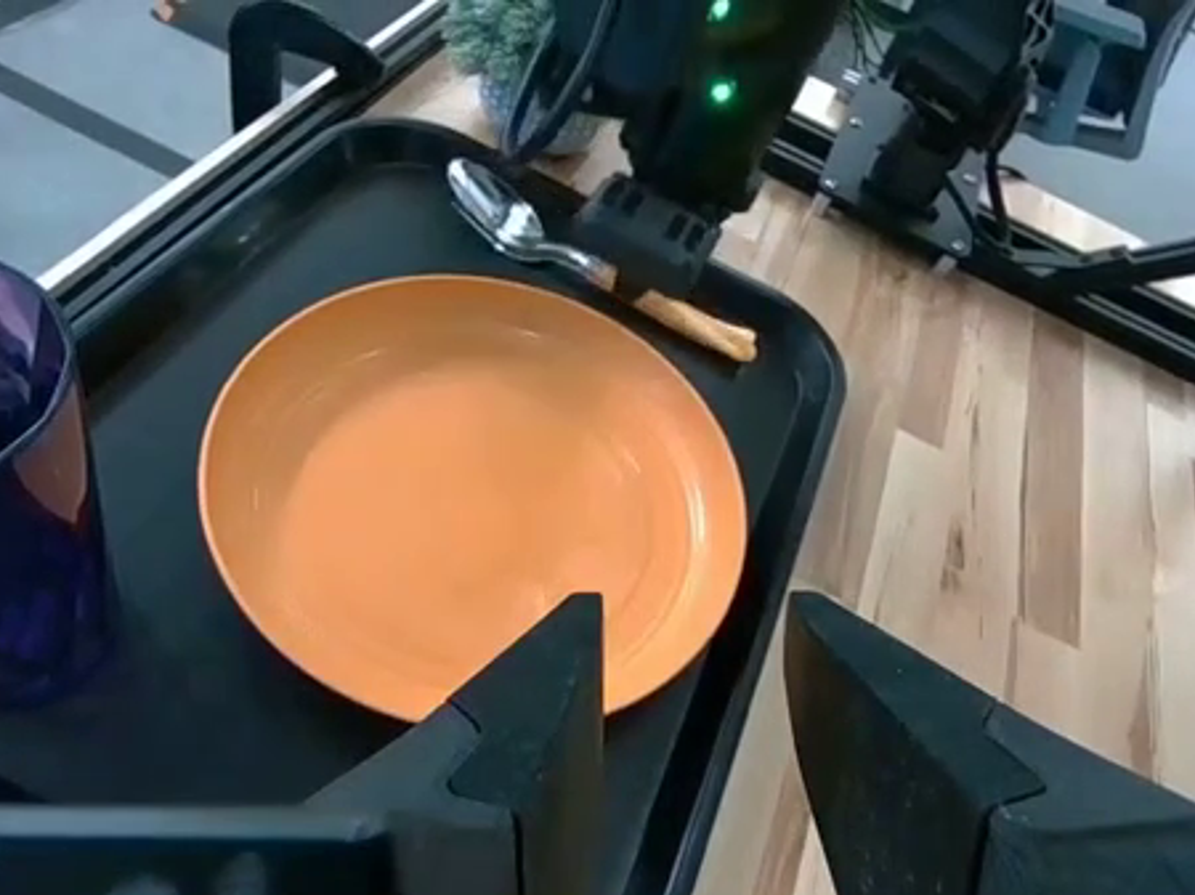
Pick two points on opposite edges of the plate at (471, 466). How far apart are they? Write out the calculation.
True size ≈ 24.5 cm
Edges: (200, 506), (739, 484)
Apparent size = √((739 - 200)² + (506 - 484)²) = 539 px
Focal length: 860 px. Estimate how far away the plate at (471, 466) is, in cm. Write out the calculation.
Depth = focal length × true size / apparent size = 860 × 24.5 / 539 = 39.1 cm
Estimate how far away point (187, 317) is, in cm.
44.1
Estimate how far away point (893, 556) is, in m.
0.488
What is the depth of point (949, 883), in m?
0.065
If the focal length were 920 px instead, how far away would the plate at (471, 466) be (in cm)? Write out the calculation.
Depth = focal length × true size / apparent size = 920 × 24.5 / 539 = 41.8 cm
